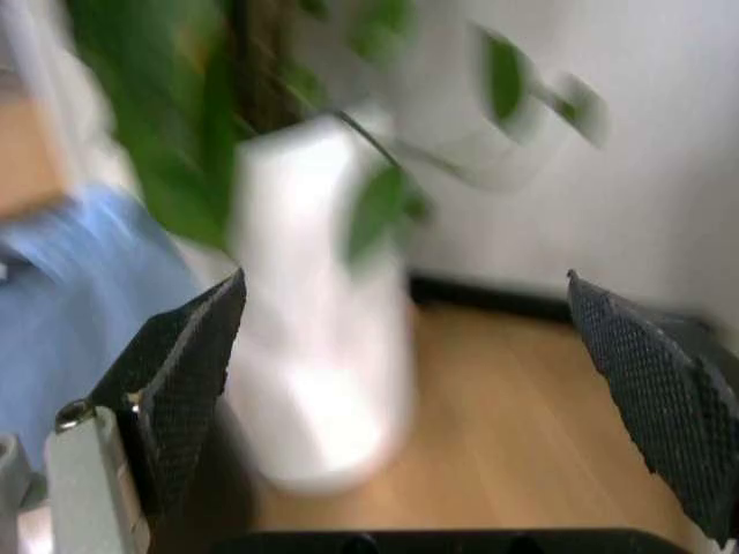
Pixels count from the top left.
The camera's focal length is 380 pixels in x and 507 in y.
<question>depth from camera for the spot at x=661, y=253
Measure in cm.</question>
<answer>64.4 centimeters</answer>
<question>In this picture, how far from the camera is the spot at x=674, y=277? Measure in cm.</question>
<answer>64.3 centimeters</answer>
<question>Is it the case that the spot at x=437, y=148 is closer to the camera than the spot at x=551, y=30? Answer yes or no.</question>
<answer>no</answer>
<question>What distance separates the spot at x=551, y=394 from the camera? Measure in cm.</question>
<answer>65.5 centimeters</answer>
